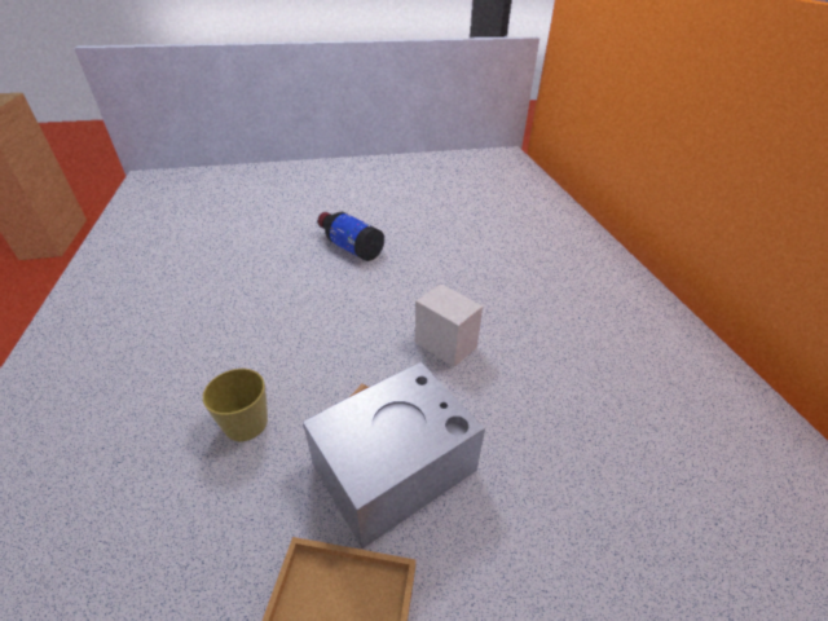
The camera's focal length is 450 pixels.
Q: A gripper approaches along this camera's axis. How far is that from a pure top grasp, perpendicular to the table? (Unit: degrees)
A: Approximately 50°
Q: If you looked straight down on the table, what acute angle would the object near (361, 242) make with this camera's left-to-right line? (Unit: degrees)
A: Approximately 42°
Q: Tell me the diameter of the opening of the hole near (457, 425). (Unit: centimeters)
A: Approximately 2 centimetres
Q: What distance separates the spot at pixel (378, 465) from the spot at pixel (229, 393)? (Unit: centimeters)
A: Approximately 21 centimetres
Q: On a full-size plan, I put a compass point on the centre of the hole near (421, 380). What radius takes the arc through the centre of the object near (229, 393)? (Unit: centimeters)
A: Approximately 19 centimetres
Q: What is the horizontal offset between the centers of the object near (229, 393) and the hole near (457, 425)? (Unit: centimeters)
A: Approximately 23 centimetres
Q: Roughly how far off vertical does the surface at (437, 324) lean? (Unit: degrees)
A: Approximately 0°
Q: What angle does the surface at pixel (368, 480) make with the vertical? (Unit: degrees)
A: Approximately 90°
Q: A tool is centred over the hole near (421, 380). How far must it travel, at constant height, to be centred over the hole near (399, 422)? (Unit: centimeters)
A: Approximately 6 centimetres
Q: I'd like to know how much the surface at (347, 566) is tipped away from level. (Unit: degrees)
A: Approximately 1°
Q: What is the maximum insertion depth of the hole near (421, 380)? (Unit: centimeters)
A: Approximately 1 centimetre
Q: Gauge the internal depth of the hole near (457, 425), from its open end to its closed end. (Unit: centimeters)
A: Approximately 1 centimetre
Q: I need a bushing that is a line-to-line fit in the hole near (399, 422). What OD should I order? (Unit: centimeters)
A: Approximately 5 centimetres
